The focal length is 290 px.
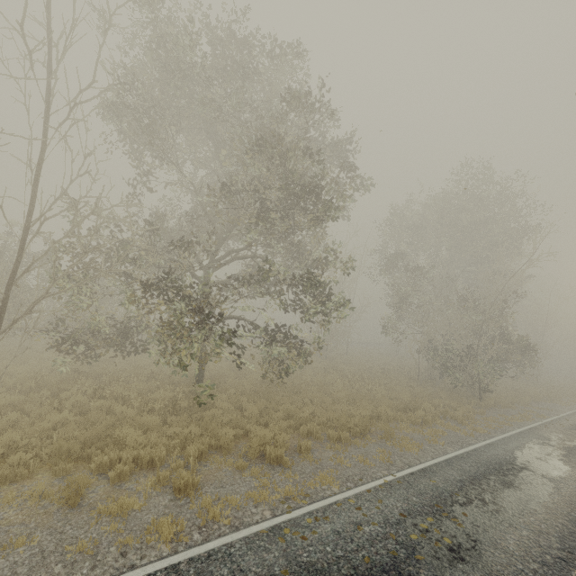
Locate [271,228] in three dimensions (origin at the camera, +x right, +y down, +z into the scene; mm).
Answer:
(-668, -2401, 11555)

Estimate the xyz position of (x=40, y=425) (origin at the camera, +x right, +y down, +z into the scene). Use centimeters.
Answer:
(-663, 368, 773)

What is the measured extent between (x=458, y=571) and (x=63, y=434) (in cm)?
961

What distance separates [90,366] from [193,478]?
12101mm

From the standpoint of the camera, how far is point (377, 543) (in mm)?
5320

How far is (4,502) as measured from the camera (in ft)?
17.7

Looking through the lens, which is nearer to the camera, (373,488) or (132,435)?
(373,488)

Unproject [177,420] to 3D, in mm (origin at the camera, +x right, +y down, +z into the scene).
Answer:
(-3789, 4563, 9898)

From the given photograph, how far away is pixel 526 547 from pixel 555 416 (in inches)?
644

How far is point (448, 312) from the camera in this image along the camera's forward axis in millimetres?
23547

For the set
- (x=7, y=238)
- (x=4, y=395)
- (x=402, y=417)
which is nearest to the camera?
(x=4, y=395)

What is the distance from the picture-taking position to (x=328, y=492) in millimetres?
7000

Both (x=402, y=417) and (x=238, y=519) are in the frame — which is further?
(x=402, y=417)

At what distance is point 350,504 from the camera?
21.1 ft

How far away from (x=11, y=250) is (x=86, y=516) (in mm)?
17054

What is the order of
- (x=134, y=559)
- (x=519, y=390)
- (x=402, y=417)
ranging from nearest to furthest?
1. (x=134, y=559)
2. (x=402, y=417)
3. (x=519, y=390)

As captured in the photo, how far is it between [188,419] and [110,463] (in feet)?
11.0

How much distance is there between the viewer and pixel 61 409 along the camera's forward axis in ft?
31.9

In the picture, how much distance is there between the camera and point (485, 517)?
6418 millimetres

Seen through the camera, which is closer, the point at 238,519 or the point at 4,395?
the point at 238,519

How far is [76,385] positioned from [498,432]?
18.1 meters

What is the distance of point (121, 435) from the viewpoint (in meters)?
7.73

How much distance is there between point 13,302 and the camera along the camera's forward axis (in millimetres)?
16016
